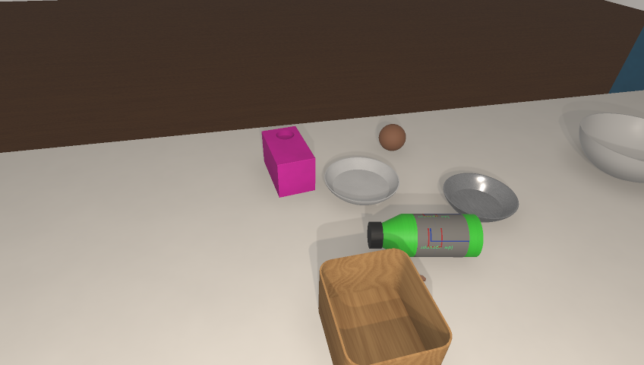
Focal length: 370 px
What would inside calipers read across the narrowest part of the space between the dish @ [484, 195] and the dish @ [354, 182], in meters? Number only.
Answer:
0.06
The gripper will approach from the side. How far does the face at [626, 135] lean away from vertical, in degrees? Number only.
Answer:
33
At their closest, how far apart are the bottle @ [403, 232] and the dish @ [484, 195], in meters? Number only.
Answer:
0.02
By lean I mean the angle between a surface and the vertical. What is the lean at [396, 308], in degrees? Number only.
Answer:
90
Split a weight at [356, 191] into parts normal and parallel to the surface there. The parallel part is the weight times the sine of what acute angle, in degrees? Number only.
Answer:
0
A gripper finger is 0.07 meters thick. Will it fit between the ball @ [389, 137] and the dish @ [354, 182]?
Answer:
nope
